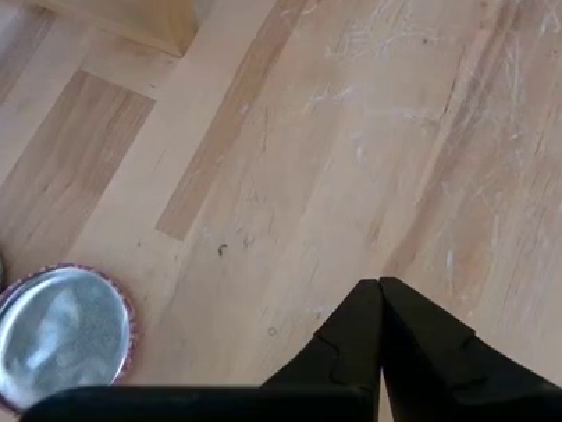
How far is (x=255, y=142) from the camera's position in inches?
8.57

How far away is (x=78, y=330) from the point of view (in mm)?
193

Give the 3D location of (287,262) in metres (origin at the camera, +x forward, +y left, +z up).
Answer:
(0.201, -0.003, -0.023)

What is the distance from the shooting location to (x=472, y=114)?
216mm

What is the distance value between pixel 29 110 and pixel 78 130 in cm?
2.6

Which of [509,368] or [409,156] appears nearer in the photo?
[509,368]

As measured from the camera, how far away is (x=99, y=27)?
241 mm

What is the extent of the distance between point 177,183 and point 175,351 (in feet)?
0.246

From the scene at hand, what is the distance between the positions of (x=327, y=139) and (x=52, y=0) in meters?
0.159

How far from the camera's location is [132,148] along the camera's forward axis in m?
0.220

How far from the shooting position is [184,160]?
0.217 m

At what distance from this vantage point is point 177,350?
0.193 meters

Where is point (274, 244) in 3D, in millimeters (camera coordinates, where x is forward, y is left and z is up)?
(203, 2, -15)

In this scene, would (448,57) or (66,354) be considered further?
(448,57)

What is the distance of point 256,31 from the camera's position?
235 mm

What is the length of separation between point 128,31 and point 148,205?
0.093 m

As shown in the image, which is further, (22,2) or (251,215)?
(22,2)

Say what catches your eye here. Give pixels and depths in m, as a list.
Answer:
- bare butcher-block table (546, 137): 0.211 m
